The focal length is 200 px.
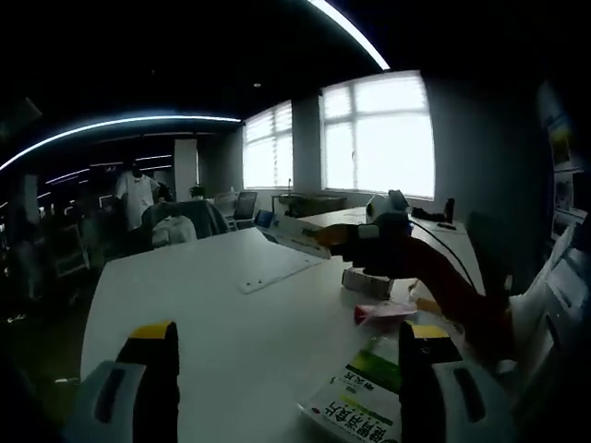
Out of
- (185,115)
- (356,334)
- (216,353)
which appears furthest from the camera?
(185,115)

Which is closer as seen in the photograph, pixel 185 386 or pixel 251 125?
pixel 185 386

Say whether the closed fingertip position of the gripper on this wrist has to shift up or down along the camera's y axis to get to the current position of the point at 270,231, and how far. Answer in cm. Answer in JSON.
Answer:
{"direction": "up", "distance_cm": 5.7}

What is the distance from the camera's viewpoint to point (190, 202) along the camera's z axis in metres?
1.217

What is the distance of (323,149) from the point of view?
9.792ft

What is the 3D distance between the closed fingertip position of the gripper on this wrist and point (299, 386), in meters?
0.192

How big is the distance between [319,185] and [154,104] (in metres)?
3.648

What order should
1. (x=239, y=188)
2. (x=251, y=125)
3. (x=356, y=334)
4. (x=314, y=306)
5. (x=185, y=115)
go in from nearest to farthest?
1. (x=356, y=334)
2. (x=314, y=306)
3. (x=185, y=115)
4. (x=251, y=125)
5. (x=239, y=188)

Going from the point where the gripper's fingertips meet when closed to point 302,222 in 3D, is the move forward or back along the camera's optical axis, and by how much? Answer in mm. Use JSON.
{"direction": "forward", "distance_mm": 170}

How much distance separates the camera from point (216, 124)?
4.854 metres

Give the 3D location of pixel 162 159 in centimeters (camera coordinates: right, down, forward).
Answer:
(-410.8, -242.8, 489.5)

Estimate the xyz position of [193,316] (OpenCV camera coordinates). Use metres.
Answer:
(-0.220, 0.179, 0.370)

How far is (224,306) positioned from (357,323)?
295mm

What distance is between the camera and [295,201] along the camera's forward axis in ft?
10.529

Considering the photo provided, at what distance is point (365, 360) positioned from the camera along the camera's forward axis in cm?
22.4

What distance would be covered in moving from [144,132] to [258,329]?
18.354 ft

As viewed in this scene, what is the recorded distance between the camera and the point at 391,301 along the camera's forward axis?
16.08 inches

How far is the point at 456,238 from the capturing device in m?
0.873

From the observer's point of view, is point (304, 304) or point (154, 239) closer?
point (304, 304)

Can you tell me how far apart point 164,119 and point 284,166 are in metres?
3.225

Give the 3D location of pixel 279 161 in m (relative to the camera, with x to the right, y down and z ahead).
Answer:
(-0.267, -1.545, 3.857)

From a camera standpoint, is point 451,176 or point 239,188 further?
point 239,188

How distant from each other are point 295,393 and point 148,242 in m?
1.125

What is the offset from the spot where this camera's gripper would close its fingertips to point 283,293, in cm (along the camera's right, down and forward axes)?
(-2.0, 9.5, 34.9)

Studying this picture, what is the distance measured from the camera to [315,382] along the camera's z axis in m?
0.225

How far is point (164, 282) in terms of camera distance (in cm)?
50.0

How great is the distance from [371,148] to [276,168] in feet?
7.004
